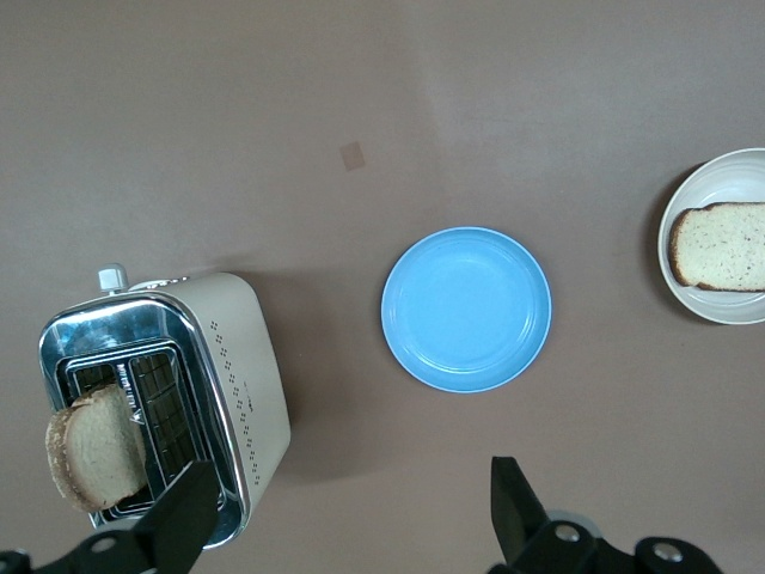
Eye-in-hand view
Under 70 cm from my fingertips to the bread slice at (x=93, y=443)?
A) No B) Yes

B) Yes

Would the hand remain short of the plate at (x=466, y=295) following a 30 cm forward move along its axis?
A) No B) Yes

B) Yes

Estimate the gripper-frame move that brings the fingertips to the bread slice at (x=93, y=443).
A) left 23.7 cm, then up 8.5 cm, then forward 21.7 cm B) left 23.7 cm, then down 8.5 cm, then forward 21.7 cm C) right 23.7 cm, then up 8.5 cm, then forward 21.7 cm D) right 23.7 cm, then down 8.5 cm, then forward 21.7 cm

B) left 23.7 cm, then down 8.5 cm, then forward 21.7 cm

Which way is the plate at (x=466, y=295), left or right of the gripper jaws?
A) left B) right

B) right

